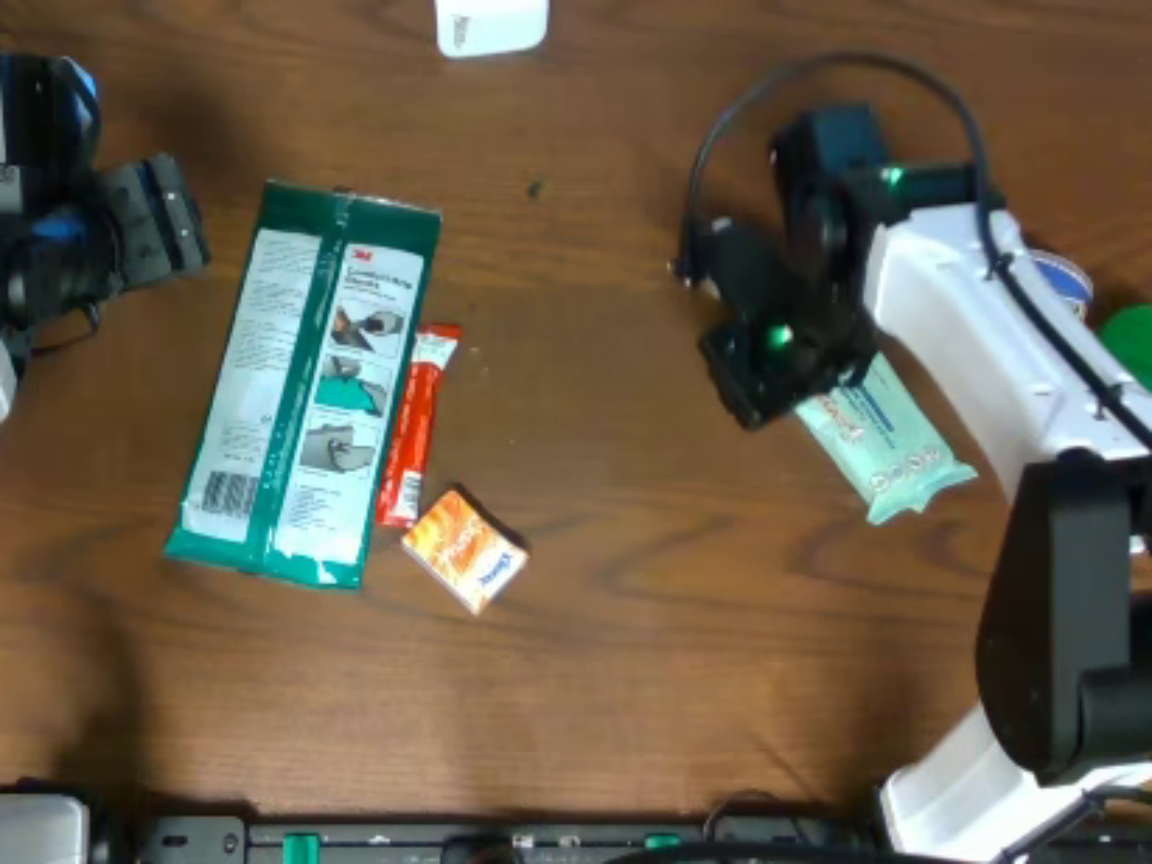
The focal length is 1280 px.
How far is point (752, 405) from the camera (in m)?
0.774
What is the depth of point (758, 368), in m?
0.785
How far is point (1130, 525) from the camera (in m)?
0.453
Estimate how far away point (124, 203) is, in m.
0.694
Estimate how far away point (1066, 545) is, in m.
0.452
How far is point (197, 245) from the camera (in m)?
0.713
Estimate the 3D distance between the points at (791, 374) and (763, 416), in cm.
3.1
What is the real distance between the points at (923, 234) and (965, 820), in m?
0.278
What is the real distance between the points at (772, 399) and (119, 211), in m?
0.400
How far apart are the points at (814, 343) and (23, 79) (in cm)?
45.7
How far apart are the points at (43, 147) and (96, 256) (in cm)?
8.0
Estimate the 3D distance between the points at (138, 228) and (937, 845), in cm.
52.1
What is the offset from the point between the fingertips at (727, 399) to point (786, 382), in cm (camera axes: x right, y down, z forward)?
1.2, -1.4, -10.1
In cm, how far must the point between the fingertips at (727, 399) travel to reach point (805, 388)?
10.3
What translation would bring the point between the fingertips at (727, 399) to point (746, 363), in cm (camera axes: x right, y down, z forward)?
-1.2, -2.6, -10.1
